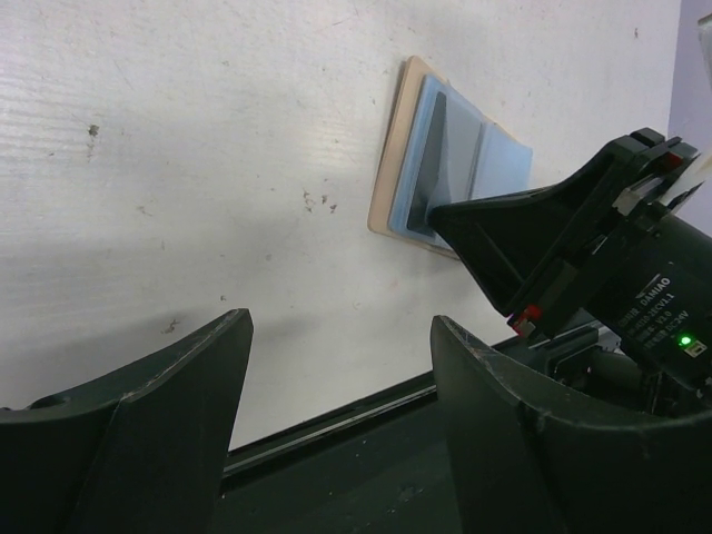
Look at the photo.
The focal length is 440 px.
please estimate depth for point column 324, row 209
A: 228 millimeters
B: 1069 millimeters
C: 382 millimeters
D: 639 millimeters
A
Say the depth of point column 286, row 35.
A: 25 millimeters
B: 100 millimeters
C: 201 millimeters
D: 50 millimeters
C
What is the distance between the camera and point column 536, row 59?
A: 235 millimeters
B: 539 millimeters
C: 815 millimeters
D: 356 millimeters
D
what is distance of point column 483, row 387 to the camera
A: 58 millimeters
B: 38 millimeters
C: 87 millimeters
C
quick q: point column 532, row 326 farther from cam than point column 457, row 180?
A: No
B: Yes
A
